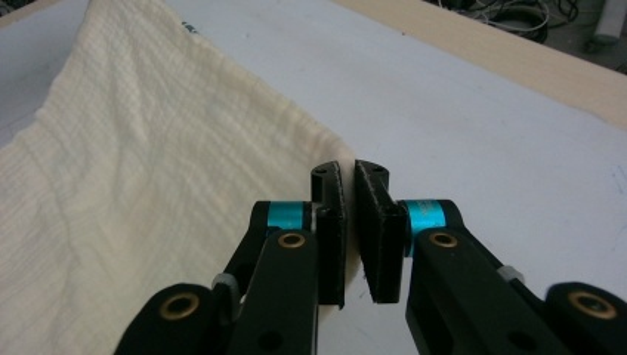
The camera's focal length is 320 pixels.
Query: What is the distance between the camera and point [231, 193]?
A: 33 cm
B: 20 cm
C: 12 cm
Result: B
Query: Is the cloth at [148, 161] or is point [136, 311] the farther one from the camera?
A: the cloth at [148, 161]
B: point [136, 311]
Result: A
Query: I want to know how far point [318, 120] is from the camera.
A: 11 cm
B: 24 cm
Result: B
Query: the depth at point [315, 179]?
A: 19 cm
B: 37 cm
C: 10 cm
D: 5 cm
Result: C
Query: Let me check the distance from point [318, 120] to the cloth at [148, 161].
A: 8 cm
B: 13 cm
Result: B
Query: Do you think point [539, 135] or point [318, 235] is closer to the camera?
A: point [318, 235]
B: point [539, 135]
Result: A
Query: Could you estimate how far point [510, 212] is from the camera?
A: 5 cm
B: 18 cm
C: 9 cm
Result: B
